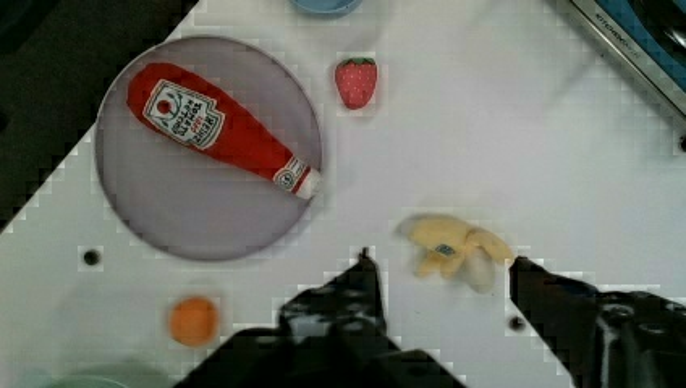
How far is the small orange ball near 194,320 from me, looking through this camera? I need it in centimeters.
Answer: 55.7 centimeters.
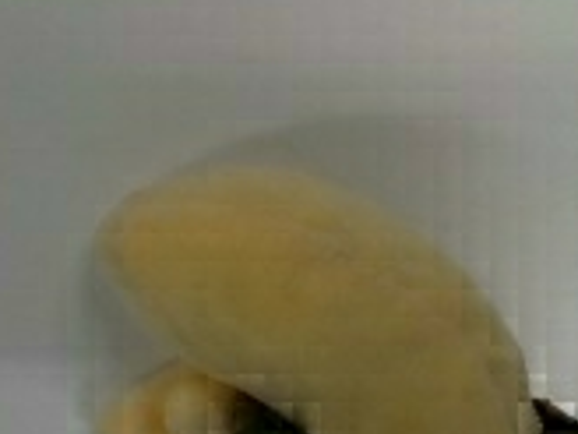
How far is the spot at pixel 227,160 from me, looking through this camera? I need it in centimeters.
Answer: 18.0 centimeters.
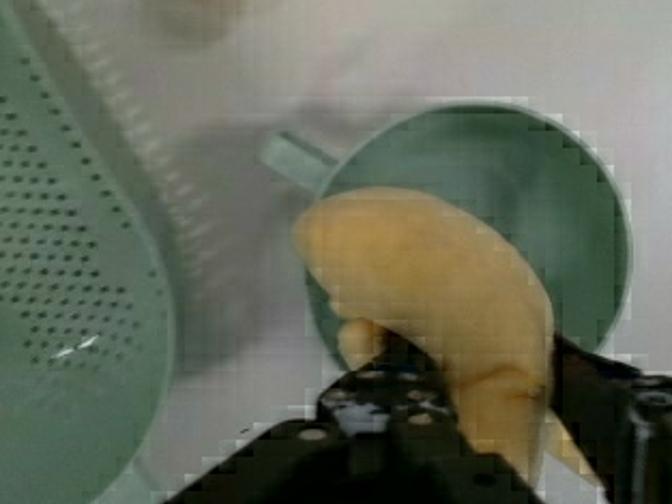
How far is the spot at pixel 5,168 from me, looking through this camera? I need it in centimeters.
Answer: 31.1 centimeters.
